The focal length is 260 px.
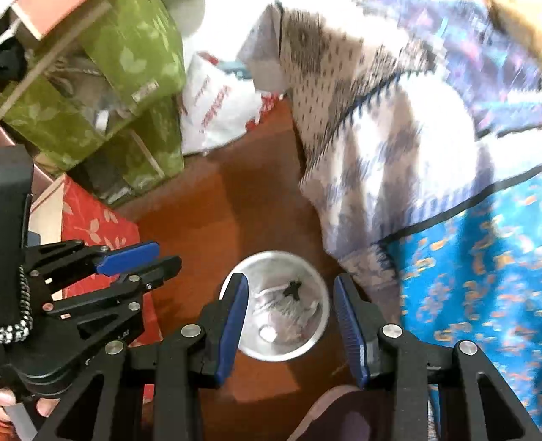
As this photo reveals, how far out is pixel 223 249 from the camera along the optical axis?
2.235ft

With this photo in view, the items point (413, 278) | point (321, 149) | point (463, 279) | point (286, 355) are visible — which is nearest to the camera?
point (463, 279)

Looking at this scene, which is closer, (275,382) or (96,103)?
(96,103)

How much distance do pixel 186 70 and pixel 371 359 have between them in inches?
33.76

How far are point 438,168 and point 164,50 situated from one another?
514 mm

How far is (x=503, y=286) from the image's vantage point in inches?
5.04

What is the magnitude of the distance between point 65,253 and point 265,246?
0.533m

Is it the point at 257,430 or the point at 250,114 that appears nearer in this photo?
the point at 257,430

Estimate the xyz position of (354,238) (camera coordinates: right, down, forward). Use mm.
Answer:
(83, 19, 251)

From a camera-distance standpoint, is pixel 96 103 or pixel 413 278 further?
pixel 96 103

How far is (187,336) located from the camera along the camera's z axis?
0.076m

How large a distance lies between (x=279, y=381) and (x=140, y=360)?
0.565 m

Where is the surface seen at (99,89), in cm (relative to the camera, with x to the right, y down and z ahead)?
(-37.1, -27.5, 41.4)

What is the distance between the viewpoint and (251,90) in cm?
72.1

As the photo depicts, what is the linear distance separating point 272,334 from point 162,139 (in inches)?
23.82

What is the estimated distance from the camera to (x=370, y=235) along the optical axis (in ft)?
0.752

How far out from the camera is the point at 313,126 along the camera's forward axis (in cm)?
28.7

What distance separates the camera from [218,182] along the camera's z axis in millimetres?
770

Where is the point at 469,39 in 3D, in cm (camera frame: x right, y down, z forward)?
(22.5, -21.1, 17.8)

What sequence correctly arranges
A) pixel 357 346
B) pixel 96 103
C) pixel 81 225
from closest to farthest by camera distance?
pixel 357 346 → pixel 96 103 → pixel 81 225

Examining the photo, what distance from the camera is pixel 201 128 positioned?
2.481ft

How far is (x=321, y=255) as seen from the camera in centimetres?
62.5
